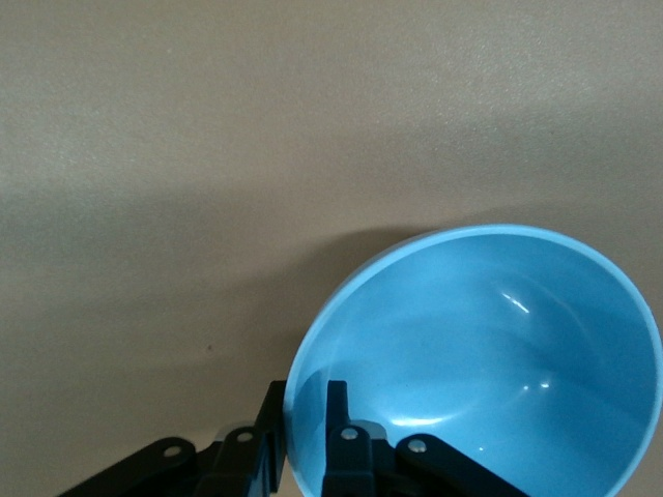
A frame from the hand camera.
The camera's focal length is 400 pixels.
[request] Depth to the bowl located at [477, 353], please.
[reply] 178 mm
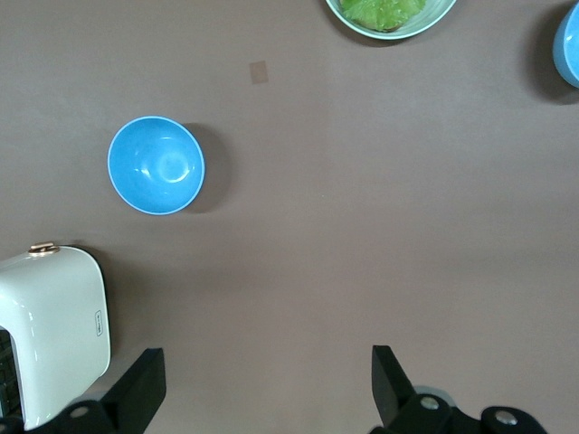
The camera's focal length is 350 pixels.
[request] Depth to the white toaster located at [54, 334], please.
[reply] 450 mm
